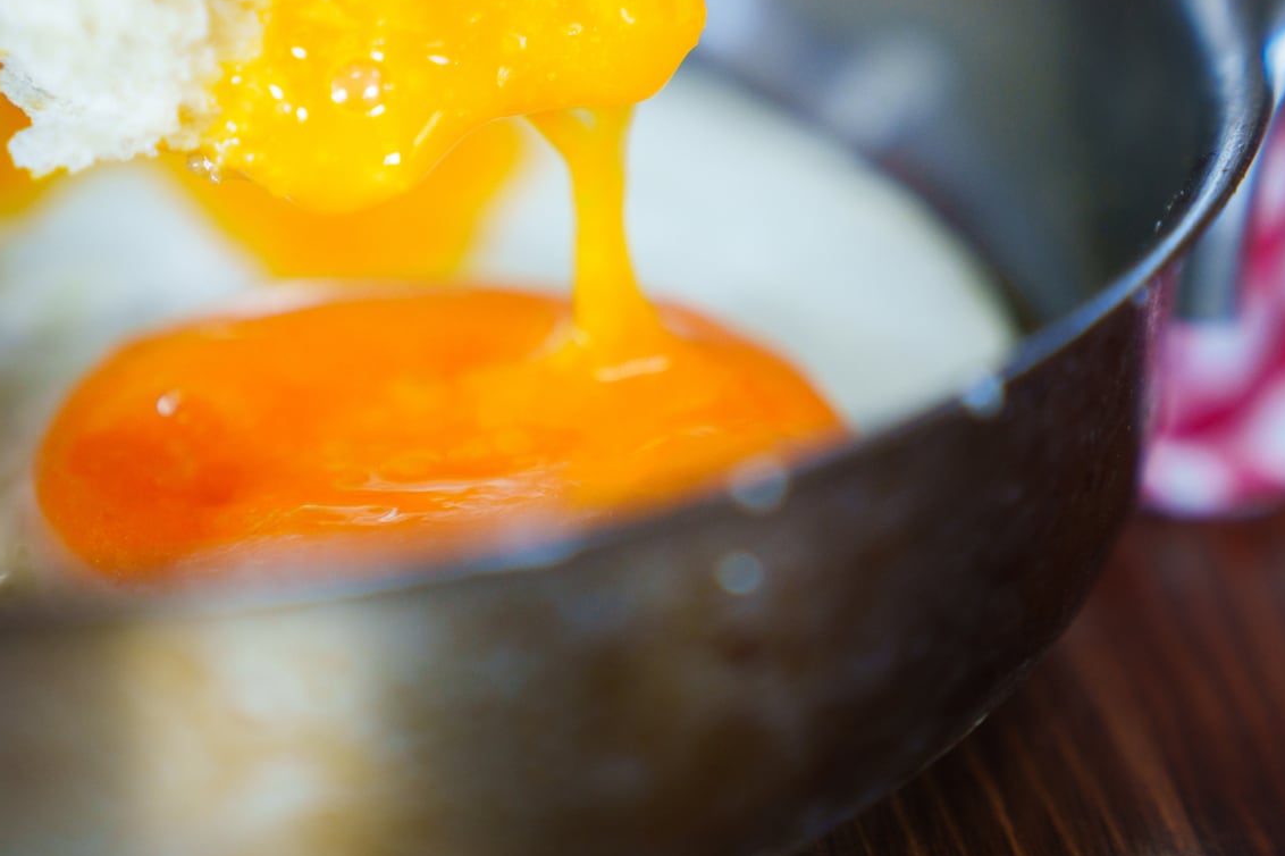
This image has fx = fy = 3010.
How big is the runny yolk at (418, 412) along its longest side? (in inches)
It's 1.6 inches long.
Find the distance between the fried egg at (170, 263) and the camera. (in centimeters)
About 19.0 centimeters from the camera.
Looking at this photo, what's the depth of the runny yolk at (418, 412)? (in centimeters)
That's 16.4 centimeters.
